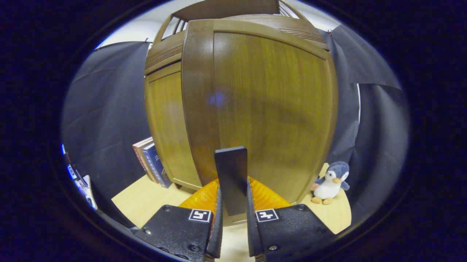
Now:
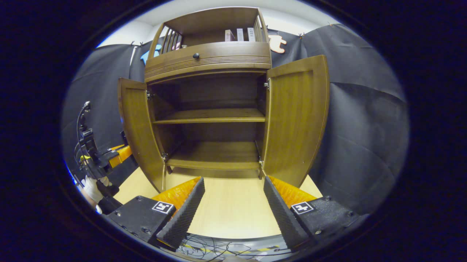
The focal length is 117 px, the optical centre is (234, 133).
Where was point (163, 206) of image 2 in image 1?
on the gripper
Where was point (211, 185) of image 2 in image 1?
hidden
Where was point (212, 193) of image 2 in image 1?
hidden
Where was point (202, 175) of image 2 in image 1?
hidden
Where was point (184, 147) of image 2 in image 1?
hidden
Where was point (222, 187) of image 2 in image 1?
hidden
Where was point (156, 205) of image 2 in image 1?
on the gripper
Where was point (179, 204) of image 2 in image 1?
on the gripper
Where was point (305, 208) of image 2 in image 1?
on the gripper
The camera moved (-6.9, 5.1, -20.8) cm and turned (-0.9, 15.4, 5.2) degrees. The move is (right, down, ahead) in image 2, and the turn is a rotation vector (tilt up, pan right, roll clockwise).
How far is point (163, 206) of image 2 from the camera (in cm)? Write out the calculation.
Match in image 1: it moves with the camera, so can't triangulate
Estimated depth: about 6.4 cm
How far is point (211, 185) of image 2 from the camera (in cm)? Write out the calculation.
Match in image 1: hidden, so can't triangulate
Estimated depth: about 57.7 cm
